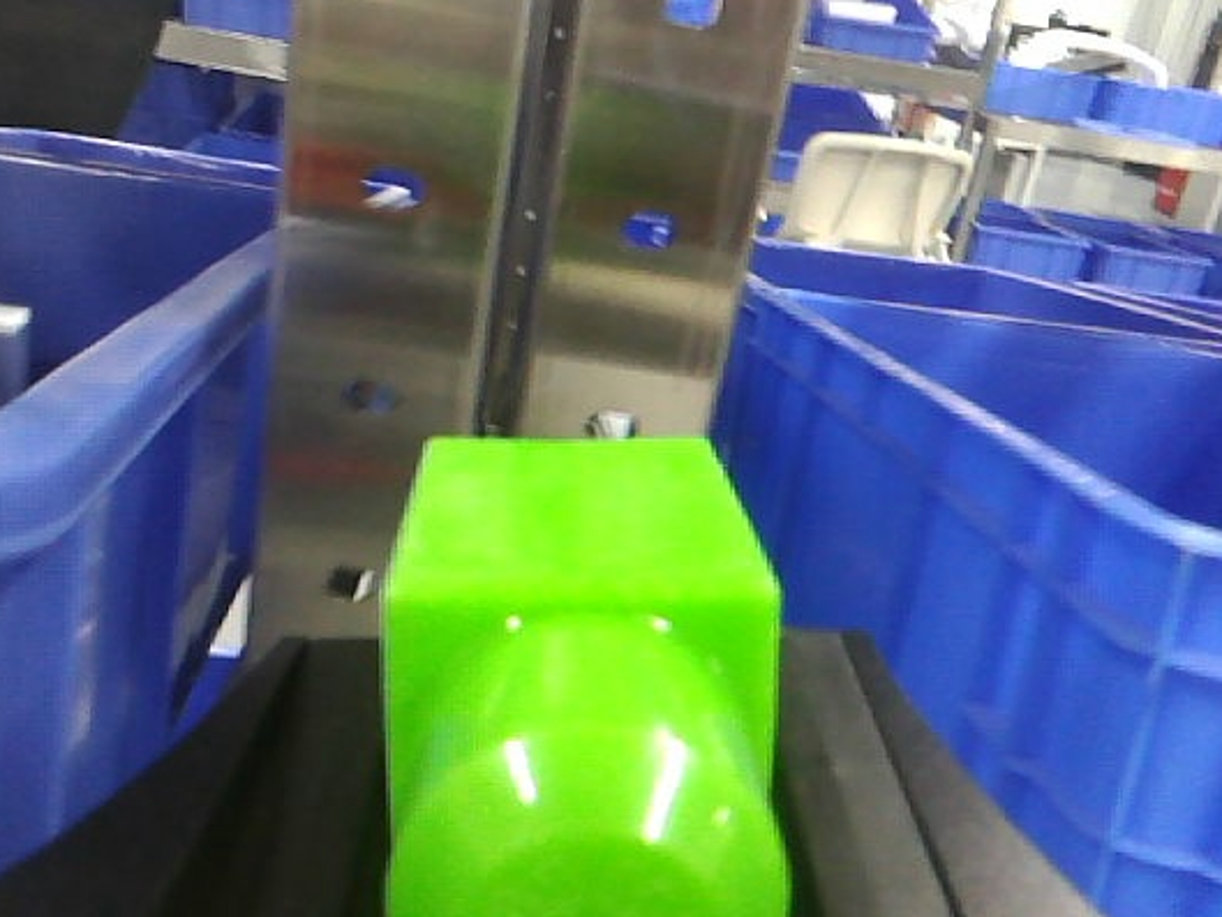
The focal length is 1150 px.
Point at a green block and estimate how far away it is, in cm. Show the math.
Location: (583, 597)
Opposite edges: (385, 718), (776, 711)
Size in the image = √((776 − 385)² + (718 − 711)²) = 391 px
Actual size ≈ 3.1 cm
Distance from the camera = focal length × actual size / size in the image = 1150 × 3.1 / 391 = 9.1 cm
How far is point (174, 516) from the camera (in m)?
0.30
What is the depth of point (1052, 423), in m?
0.66
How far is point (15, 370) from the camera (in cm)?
20.3
